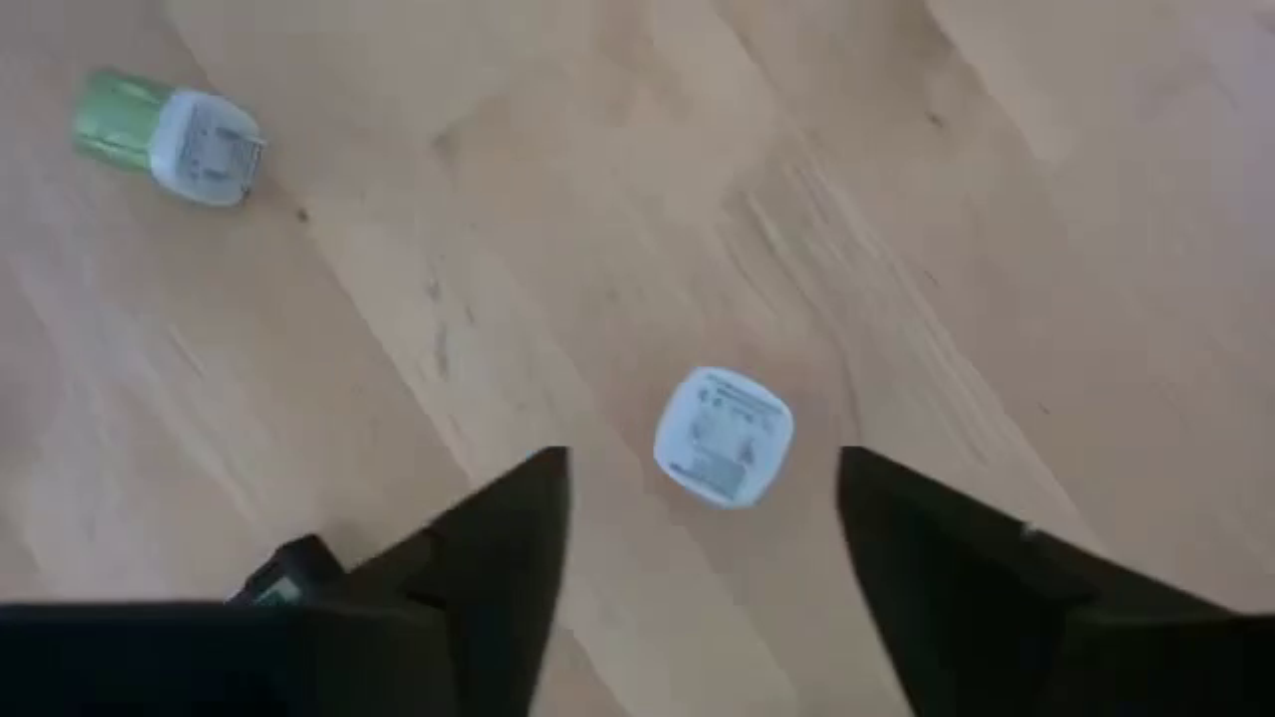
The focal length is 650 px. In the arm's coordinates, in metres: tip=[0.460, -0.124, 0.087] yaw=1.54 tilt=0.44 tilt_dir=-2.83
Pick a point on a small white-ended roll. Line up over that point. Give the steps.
Small white-ended roll: pixel (724, 437)
Where the gripper would land: (714, 456)
Error right in the image: about 0.002 m
Error up in the image: about 0.005 m
Image right, in the arm's axes = (cos(yaw), sin(yaw)) = (cos(1.54), sin(1.54)) = (0.031, 1.000)
Image up, in the arm's axes = (-sin(yaw), cos(yaw)) = (-1.000, 0.031)
Move = error right * image right + error up * image up = 0.002 * (0.031, 1.000) + 0.005 * (-1.000, 0.031) = (-0.005, 0.002) m
Target = tip + move = (0.460, -0.124) + (-0.005, 0.002) = (0.455, -0.122) m
Length of the move = sqrt((-0.005)^2 + 0.002^2) = 0.005 m
Lined up before moving (within 0.02 m)? 0.005 < 0.02, so yes
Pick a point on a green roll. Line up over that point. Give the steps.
Green roll: pixel (120, 118)
Where the gripper would land: (714, 456)
Error right in the image: about -0.149 m
Error up in the image: about 0.083 m
Image right, in the arm's axes = (cos(yaw), sin(yaw)) = (cos(1.54), sin(1.54)) = (0.031, 1.000)
Image up, in the arm's axes = (-sin(yaw), cos(yaw)) = (-1.000, 0.031)
Move = error right * image right + error up * image up = -0.149 * (0.031, 1.000) + 0.083 * (-1.000, 0.031) = (-0.088, -0.146) m
Target = tip + move = (0.460, -0.124) + (-0.088, -0.146) = (0.372, -0.270) m
Length of the move = sqrt((-0.088)^2 + (-0.146)^2) = 0.170 m
Lined up before moving (within 0.02 m)? 0.170 >= 0.02, so no
